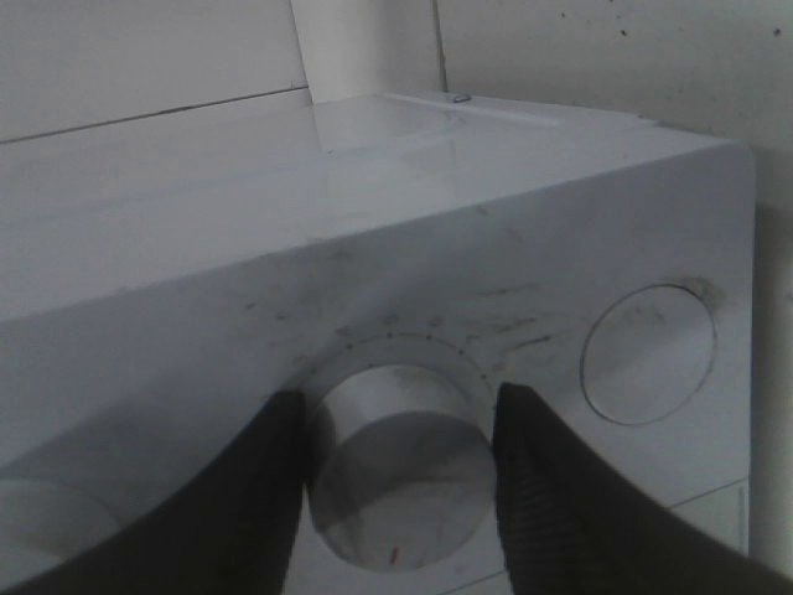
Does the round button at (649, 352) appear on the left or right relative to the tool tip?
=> Right
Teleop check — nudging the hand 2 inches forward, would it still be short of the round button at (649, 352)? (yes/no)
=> No
